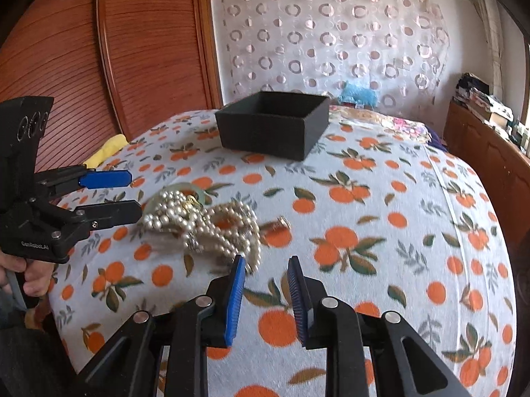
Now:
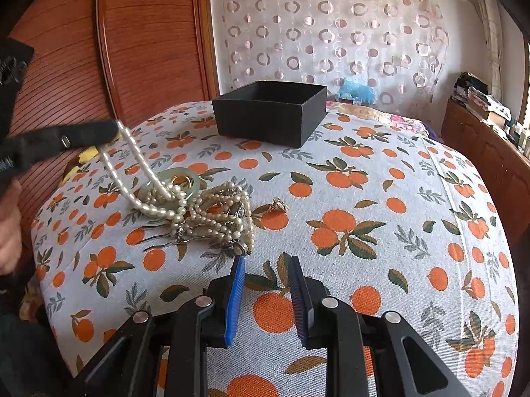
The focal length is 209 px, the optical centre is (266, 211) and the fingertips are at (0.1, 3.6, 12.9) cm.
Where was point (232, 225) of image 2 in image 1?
[238, 243]
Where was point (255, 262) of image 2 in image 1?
[260, 279]
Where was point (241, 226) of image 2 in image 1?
[247, 242]
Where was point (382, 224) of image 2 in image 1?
[383, 239]
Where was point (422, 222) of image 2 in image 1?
[422, 236]
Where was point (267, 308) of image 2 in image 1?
[272, 324]
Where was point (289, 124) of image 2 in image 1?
[292, 138]
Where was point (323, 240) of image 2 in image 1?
[326, 258]
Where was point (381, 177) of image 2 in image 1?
[383, 190]
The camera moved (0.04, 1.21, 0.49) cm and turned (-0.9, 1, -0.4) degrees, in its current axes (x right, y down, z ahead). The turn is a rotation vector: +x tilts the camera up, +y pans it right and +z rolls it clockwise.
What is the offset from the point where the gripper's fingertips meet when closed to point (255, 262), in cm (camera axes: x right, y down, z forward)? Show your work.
In image 1: (260, 279)
Lens distortion: too large to triangulate
Depth ≈ 14.0 cm
Right of the camera = (x - centre x) · depth / focal length = (255 - 266) · 14.0 / 209 = -0.7 cm
Down from the camera = (y - centre y) · depth / focal length = (262 - 211) · 14.0 / 209 = 3.4 cm
From the fingertips = (right, down, depth) - fingertips = (-0.7, 3.4, 14.0) - (0.1, 3.6, 12.9) = (-0.8, -0.2, 1.1) cm
Is that point where the fingertips would close? maybe
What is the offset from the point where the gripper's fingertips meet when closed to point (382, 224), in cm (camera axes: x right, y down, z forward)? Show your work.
In image 1: (383, 239)
Lens distortion: too large to triangulate
Depth ≈ 15.5 cm
Right of the camera ≈ 9.7 cm
Down from the camera ≈ 1.1 cm
From the fingertips = (right, down, depth) - fingertips = (9.7, 1.1, 15.5) - (0.1, 3.6, 12.9) = (9.6, -2.5, 2.6) cm
Is that point where the fingertips would close? no
